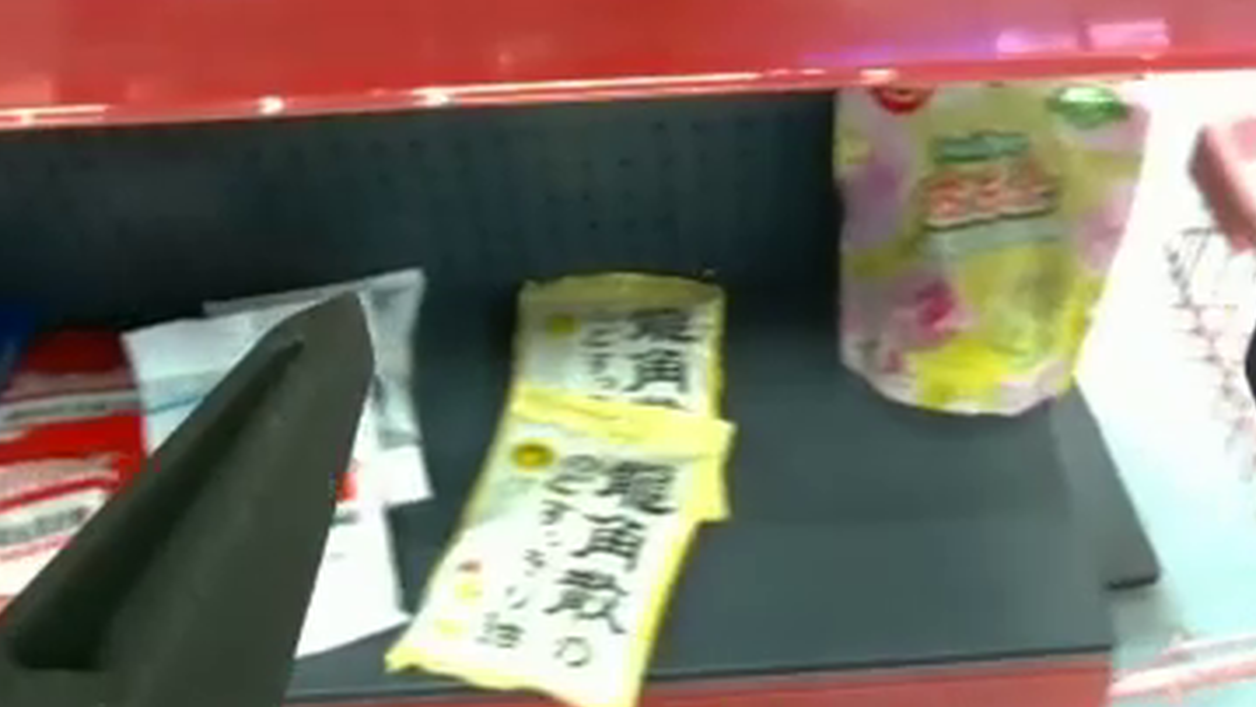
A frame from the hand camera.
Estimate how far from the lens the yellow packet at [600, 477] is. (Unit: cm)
65.4 cm
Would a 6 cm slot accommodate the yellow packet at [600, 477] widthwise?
no
